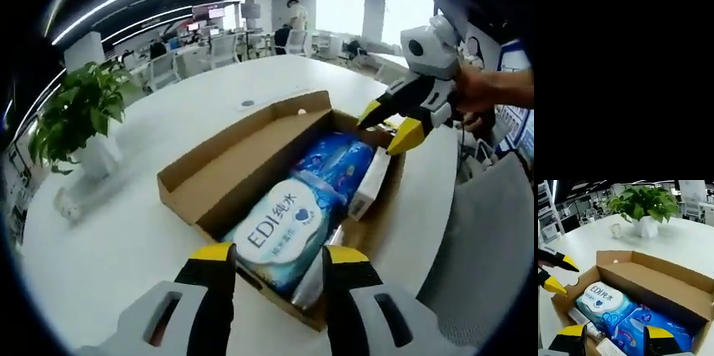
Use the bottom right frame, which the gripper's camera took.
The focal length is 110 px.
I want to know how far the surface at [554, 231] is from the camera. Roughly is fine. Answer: 173 centimetres, roughly.
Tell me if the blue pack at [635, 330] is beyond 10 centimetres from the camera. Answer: yes
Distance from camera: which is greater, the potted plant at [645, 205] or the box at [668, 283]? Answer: The potted plant is further away.
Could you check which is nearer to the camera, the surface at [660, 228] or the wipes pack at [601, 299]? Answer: Should be the wipes pack at [601, 299].
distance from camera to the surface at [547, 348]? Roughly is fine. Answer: 19 centimetres, roughly.
